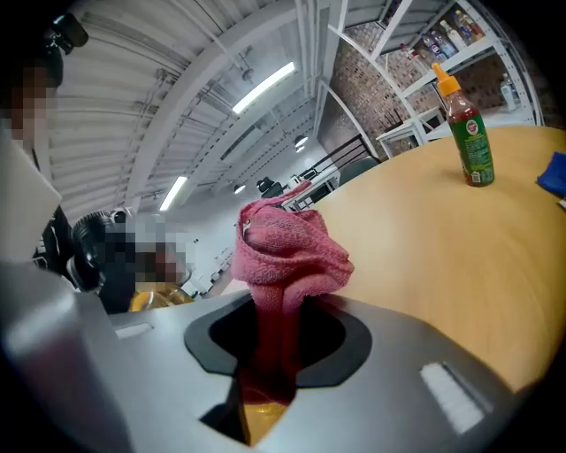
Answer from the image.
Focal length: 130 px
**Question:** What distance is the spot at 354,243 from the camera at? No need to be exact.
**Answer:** 0.2 metres

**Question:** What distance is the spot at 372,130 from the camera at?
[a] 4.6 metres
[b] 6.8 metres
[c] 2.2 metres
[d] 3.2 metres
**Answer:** c

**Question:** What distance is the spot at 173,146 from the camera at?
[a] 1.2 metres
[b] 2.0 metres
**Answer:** b

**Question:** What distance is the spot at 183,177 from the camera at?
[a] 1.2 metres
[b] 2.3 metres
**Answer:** b

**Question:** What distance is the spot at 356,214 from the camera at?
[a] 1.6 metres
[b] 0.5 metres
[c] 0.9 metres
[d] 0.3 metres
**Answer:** d

